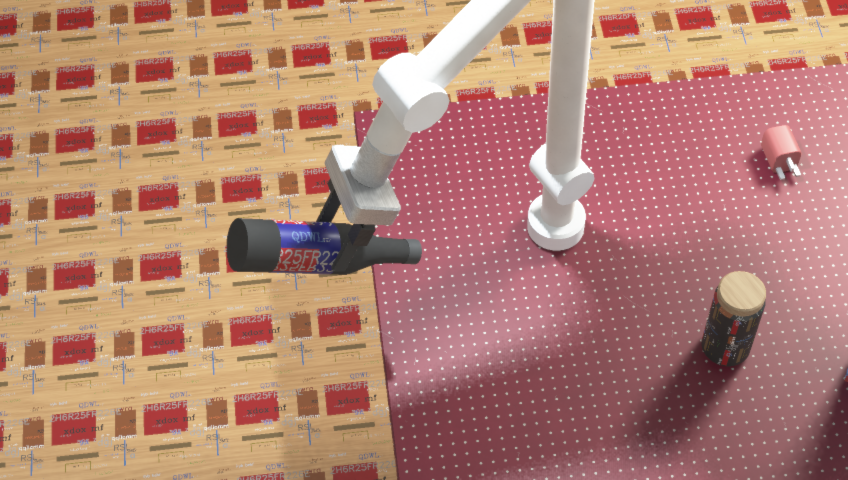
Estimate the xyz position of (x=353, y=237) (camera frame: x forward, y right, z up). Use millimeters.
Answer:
(1758, -78, 3)

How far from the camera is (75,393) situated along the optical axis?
2725mm

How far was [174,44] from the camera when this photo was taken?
124.61 inches

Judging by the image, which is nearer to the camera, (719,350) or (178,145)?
(719,350)

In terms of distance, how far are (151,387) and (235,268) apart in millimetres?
1018

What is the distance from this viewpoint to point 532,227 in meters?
2.08

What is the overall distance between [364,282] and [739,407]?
1025mm

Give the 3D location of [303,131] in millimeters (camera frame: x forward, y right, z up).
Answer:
(3040, -231, 208)

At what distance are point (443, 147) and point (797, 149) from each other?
1.572 feet

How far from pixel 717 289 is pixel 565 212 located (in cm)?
23.8

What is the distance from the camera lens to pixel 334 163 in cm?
176.2

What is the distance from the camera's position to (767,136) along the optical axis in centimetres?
214.9

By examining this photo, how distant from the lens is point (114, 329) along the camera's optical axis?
279.6cm

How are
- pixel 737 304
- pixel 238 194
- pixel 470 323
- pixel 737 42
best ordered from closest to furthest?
pixel 737 304, pixel 470 323, pixel 238 194, pixel 737 42

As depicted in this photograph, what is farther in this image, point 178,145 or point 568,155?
point 178,145

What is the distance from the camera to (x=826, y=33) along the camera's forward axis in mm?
3170

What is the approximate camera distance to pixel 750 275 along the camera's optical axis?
6.260 ft
